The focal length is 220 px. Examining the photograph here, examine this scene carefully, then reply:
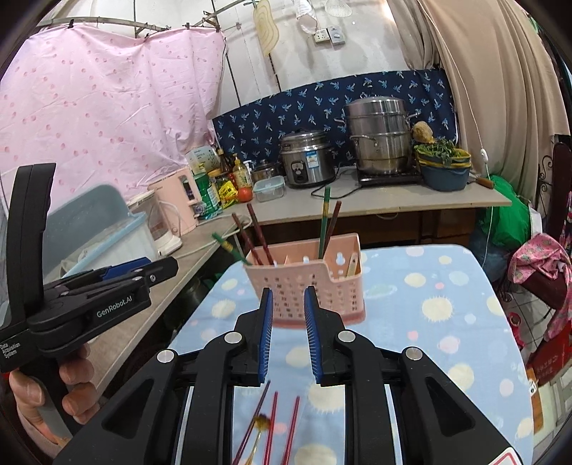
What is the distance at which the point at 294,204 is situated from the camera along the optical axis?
885mm

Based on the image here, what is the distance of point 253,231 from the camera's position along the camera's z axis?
99.2 centimetres

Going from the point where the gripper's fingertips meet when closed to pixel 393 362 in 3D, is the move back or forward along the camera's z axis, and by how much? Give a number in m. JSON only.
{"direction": "back", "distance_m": 0.063}

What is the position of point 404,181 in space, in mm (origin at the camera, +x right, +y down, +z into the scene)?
(481, -241, 802)

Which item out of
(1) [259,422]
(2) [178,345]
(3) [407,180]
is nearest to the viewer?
(1) [259,422]

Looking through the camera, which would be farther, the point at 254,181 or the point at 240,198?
the point at 254,181

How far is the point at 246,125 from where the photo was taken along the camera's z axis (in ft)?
3.977

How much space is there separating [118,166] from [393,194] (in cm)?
107.6

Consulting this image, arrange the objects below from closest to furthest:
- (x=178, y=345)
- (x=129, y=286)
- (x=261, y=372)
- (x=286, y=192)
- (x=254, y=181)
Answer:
(x=261, y=372) < (x=129, y=286) < (x=178, y=345) < (x=286, y=192) < (x=254, y=181)

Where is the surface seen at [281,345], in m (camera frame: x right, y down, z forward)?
(-0.011, 0.187, 0.362)

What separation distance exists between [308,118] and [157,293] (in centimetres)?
111.6

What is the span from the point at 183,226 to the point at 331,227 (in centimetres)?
68.0

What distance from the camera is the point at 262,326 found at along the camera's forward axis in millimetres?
87

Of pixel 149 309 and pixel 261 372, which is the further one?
pixel 149 309

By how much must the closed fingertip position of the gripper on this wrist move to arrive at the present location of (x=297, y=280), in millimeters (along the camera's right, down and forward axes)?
(14, 25, 204)

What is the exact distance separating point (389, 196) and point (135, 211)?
35.06 inches

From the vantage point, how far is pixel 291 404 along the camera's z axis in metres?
0.256

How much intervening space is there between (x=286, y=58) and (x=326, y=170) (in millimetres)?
799

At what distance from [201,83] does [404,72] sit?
3.812 feet

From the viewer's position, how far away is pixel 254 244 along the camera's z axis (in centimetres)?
101.6

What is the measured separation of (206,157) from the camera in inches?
48.20

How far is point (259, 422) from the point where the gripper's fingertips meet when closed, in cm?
24.4

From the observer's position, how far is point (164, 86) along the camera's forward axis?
2.728 ft

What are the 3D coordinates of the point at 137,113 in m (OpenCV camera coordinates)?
(-0.671, -0.567, 0.695)

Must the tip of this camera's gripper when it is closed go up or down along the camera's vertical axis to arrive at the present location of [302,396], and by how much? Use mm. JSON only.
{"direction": "down", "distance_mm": 191}

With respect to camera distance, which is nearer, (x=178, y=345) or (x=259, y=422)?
(x=259, y=422)

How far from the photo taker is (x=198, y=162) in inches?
44.97
